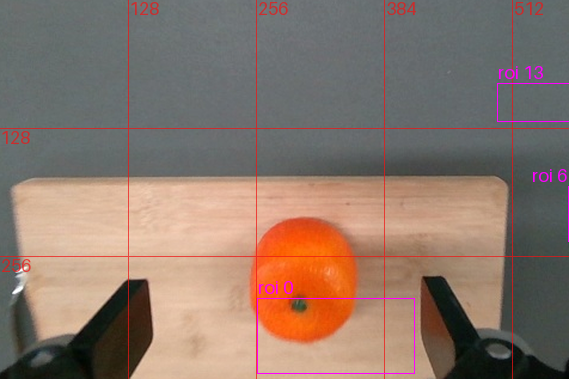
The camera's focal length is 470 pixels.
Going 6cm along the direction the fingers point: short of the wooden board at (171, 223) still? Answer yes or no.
Yes
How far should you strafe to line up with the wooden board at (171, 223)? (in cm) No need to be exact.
Left 9cm
